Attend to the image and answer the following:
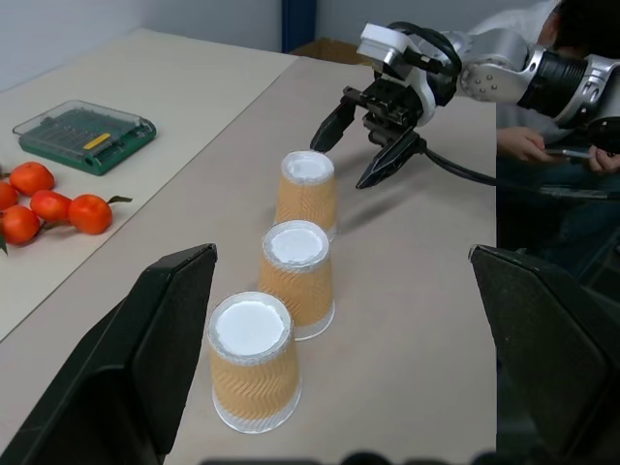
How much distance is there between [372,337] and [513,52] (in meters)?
0.299

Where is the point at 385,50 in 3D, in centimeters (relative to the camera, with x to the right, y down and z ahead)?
(6.5, -16.1, 32.8)

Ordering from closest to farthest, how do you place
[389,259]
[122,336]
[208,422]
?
[122,336] < [208,422] < [389,259]

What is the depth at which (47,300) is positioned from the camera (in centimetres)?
33.7

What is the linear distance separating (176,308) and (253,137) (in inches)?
19.74

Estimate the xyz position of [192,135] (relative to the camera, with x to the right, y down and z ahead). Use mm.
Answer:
(-169, -145, 546)

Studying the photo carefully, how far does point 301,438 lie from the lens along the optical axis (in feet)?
0.858

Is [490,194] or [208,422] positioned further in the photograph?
[490,194]

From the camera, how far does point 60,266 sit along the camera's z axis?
0.364 m

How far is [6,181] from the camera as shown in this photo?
0.450 m

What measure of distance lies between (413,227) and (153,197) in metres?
0.300

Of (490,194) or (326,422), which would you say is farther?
(490,194)

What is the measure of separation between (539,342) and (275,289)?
8.93 inches

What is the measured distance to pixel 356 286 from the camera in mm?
360

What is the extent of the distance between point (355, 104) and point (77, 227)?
12.60 inches

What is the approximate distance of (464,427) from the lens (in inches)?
10.54

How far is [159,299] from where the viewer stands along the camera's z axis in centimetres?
7.0

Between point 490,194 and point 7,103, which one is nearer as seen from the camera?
point 490,194

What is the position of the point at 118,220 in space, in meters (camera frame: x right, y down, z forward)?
(-0.209, -0.017, 0.413)

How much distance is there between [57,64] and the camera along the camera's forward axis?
719 mm

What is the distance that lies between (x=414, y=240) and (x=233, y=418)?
249mm

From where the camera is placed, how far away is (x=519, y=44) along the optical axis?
1.183ft

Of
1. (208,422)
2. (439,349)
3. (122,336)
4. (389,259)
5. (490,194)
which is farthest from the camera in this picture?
(490,194)
